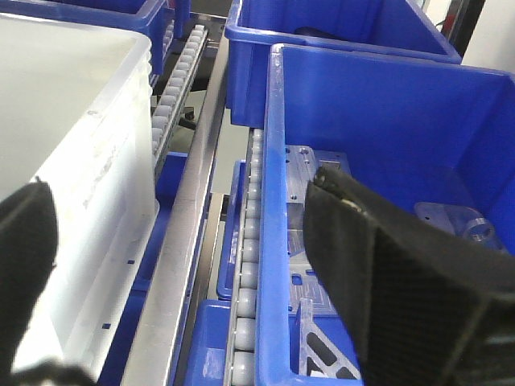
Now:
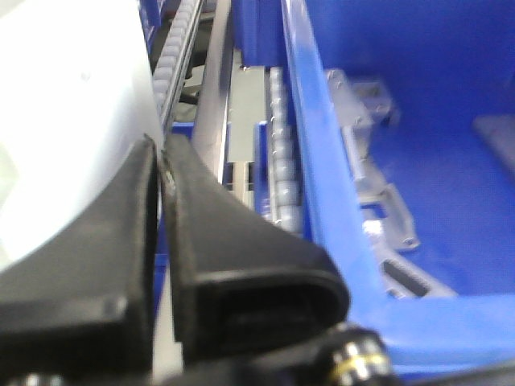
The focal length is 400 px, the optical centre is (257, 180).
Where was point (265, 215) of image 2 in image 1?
[234, 266]
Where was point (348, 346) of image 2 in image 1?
out of view
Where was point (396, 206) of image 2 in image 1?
hidden
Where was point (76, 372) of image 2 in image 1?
on the gripper
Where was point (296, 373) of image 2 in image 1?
out of view
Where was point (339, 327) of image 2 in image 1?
out of view
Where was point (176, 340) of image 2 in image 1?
out of view
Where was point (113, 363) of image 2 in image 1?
on the gripper
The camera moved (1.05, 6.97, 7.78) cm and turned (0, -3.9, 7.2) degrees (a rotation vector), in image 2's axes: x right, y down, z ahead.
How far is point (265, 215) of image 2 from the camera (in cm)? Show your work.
In image 1: (234, 266)
Lens distortion: small
Without the rotation = (234, 266) rotated by (0, 3.9, -7.2) degrees = (272, 266)
Shift in y = 266 - 215 = 51 px
Pixels from centre = 266 - 180 = 86 px
Depth = (focal length * move down - pixels from centre * move ahead) / shift = (400 * 6.97 - 86 * 7.78) / 51 = (2788 - 669.08) / 51 = 2118.92 / 51 = 41.5 cm
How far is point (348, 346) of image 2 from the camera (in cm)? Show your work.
In image 1: out of view, so can't triangulate
Depth by eye: about 5.9 cm
